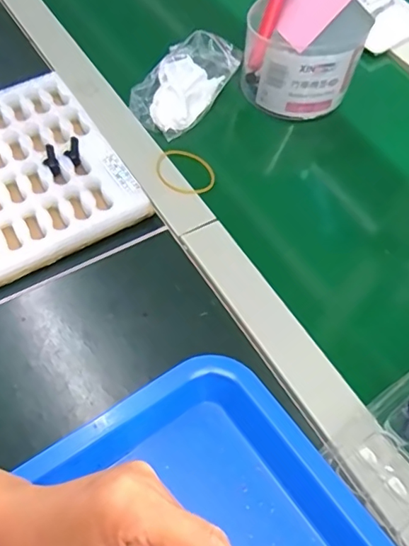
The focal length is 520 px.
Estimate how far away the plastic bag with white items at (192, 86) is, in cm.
52.8
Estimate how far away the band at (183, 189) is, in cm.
48.9
